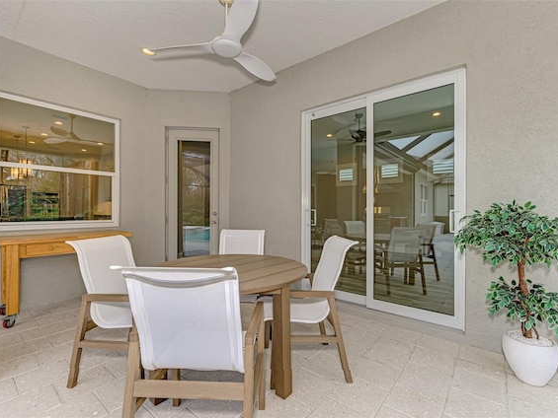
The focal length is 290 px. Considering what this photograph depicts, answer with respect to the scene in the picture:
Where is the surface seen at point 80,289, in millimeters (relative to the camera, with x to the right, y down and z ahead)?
(-2609, 1059, 3762)

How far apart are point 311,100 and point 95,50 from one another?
262 centimetres

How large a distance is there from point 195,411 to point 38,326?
2204 millimetres

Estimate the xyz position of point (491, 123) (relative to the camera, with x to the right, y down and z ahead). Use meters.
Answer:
(1.73, -0.70, 2.32)

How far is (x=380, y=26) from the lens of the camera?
2890 mm

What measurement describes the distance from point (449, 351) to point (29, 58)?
17.2ft

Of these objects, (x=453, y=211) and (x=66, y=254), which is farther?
(x=66, y=254)

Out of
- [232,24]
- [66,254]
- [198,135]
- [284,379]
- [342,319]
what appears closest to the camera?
[284,379]

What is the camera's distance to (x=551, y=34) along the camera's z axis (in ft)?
6.82

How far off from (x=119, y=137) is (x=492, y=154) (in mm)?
4471

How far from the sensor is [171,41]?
3.18 m

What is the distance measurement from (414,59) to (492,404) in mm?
2784

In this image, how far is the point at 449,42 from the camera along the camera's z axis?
2.52m

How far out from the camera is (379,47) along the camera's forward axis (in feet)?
9.68

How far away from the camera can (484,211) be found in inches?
93.1

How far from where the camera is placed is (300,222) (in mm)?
3718

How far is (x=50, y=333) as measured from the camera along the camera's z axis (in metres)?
2.66

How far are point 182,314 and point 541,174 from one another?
2625 mm

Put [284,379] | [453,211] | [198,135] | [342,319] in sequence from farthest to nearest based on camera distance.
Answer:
[198,135] > [342,319] > [453,211] > [284,379]

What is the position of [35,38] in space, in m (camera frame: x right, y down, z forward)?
(-2.67, -1.86, 3.13)

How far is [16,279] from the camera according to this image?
2.87 meters

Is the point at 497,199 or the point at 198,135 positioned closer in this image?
the point at 497,199

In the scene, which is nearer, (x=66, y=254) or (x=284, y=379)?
(x=284, y=379)
